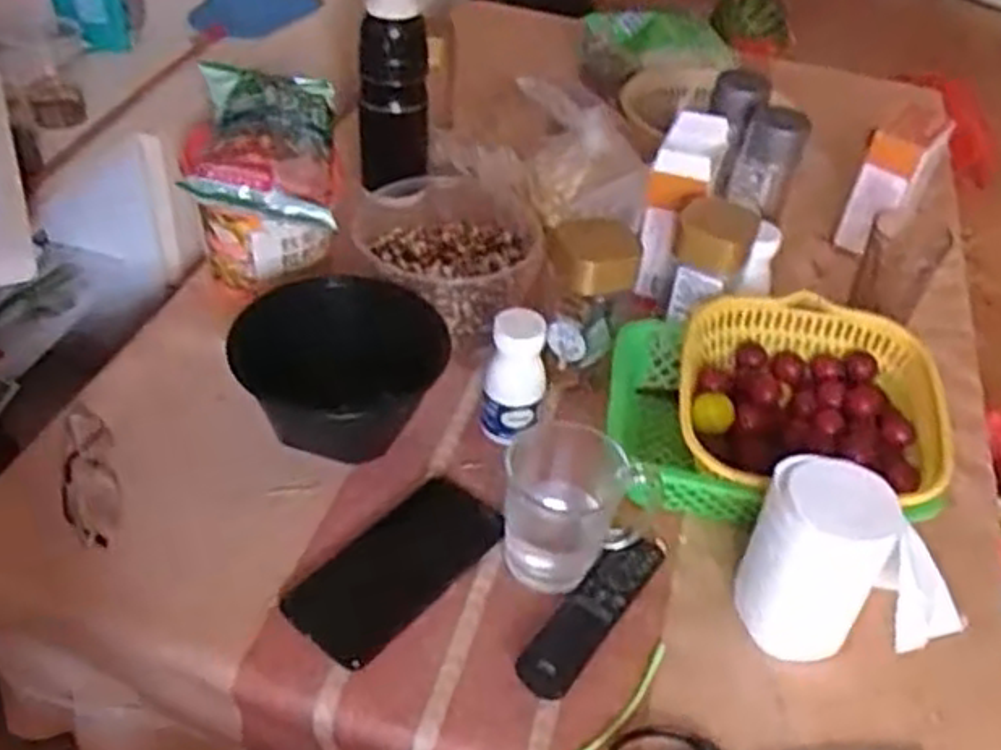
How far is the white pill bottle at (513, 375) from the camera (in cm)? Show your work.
Edge pixels: (529, 308), (503, 445)
True span ≈ 10.9 cm
Apparent span = √((529 − 503)² + (445 − 308)²) = 139 px
Focal length ≈ 960 px
Depth = focal length × true span ÷ apparent span = 960 × 10.9 ÷ 139 = 75.3 cm
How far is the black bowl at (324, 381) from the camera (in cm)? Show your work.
Edge pixels: (225, 357), (450, 357)
True span ≈ 17.7 cm
Apparent span = 450 − 225 = 225 px
Depth = focal length × true span ÷ apparent span = 960 × 17.7 ÷ 225 = 75.5 cm
